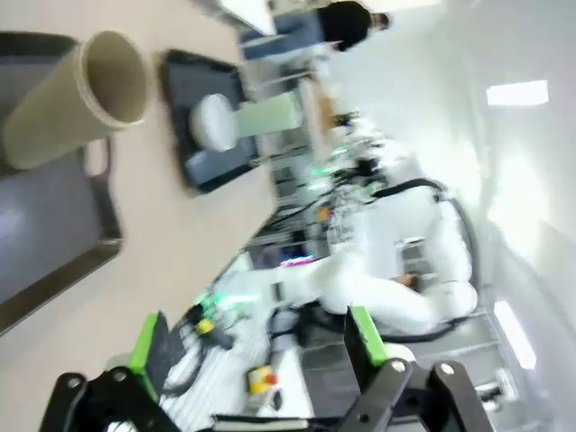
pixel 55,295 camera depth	0.263 m
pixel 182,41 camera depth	0.616 m
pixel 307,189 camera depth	2.388 m
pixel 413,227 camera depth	4.513 m
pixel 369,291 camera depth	0.817 m
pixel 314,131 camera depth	2.178 m
